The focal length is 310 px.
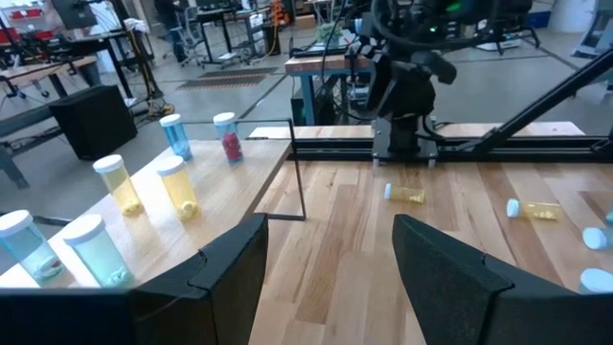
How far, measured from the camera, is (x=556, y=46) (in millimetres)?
3768

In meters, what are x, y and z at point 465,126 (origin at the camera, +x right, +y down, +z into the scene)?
(0.352, -0.107, 0.690)

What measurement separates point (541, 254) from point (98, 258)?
485mm

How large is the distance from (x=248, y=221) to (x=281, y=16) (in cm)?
599.3

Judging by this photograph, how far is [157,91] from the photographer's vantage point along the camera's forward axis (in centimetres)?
394.7

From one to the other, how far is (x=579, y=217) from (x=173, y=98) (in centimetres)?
441.3

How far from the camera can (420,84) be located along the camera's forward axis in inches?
21.66

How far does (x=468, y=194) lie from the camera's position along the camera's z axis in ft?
1.690

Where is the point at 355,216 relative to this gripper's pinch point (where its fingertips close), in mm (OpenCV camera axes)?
(67, 48, 397)

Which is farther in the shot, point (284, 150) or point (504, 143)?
point (504, 143)

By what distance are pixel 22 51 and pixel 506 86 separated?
4741mm

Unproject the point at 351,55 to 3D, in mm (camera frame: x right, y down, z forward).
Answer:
(205, -579, 1496)

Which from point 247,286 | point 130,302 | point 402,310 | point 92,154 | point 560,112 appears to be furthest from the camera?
point 92,154

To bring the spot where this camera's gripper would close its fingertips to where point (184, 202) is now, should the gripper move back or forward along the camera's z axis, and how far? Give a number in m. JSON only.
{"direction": "forward", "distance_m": 0.198}

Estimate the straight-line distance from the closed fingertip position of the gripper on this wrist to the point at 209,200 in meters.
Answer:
0.256

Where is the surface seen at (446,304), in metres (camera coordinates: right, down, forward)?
(0.034, 0.031, 0.075)

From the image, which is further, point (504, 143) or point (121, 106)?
point (121, 106)

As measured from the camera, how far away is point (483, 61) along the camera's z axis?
152.55 inches

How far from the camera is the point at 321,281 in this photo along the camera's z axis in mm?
404

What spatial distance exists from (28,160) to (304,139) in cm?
350.4

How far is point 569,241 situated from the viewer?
406mm

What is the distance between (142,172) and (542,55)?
4813 millimetres

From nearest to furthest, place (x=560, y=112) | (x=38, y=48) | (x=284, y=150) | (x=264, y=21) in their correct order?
(x=284, y=150) → (x=560, y=112) → (x=38, y=48) → (x=264, y=21)

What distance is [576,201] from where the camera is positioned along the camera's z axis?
1.528 feet

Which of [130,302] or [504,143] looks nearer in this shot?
[130,302]

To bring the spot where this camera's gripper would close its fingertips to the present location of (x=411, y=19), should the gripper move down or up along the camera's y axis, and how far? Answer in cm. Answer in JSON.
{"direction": "up", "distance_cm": 25.9}

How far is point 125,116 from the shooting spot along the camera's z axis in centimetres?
304.9
